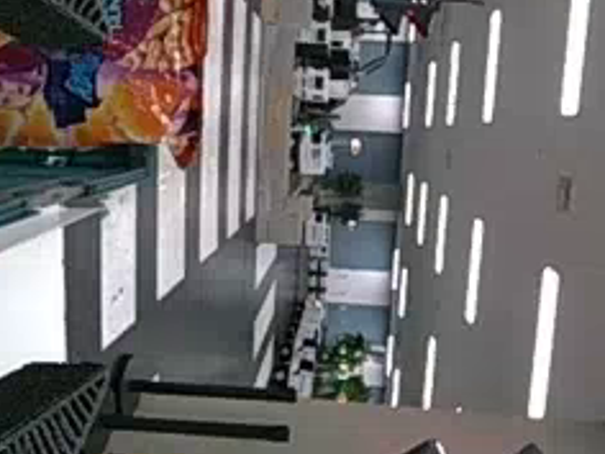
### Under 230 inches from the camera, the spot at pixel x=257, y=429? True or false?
true

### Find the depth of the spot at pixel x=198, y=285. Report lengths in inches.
about 167.7 inches

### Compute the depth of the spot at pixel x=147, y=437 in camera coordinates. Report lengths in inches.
about 107.9 inches

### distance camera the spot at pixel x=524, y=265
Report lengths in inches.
about 191.4 inches

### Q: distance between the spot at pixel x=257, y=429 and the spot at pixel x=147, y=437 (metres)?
about 0.631 metres

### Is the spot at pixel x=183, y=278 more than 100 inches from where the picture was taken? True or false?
true

